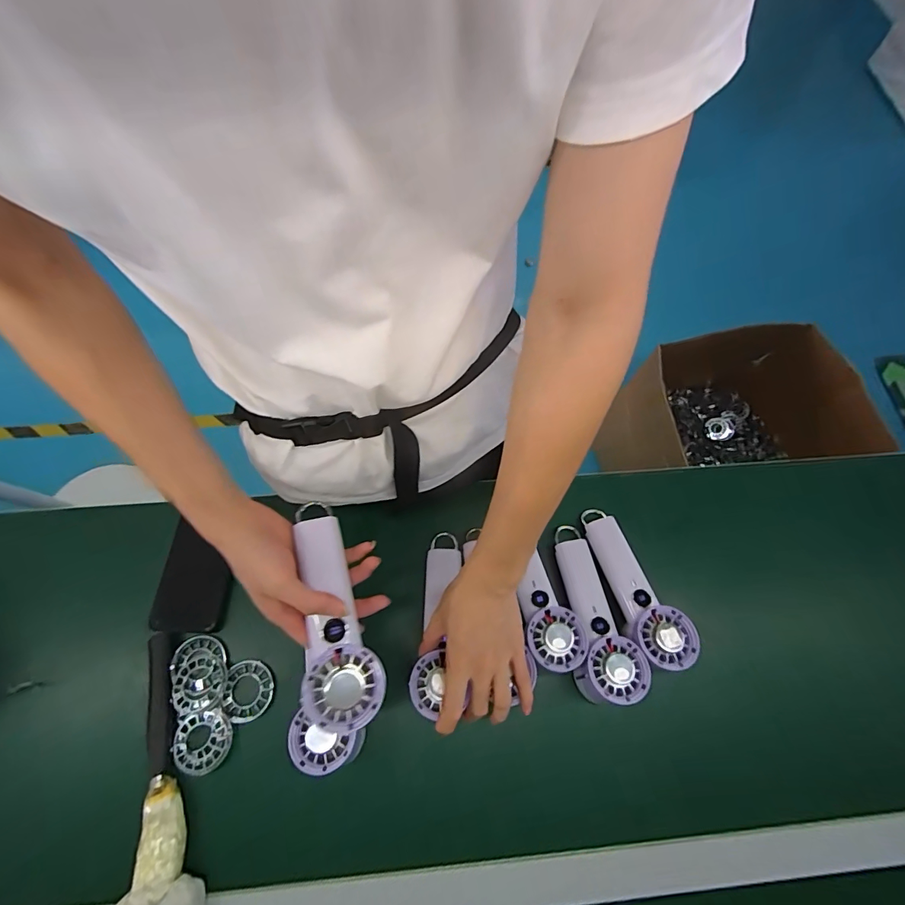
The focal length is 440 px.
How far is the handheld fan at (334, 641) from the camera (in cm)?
38.4
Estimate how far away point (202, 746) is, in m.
0.454
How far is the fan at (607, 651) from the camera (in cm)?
50.9
